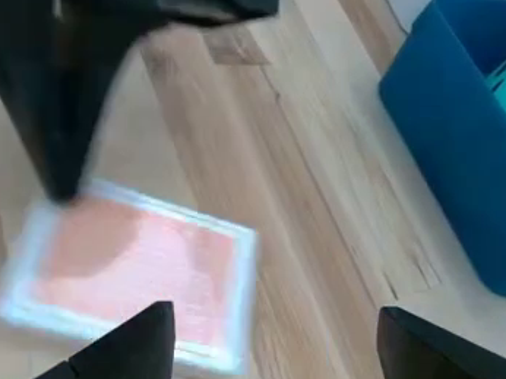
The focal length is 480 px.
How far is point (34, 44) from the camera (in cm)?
17.0
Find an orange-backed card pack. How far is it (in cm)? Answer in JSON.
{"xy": [117, 252], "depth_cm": 20.8}
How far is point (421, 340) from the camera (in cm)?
8.5
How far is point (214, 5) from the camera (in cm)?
19.9
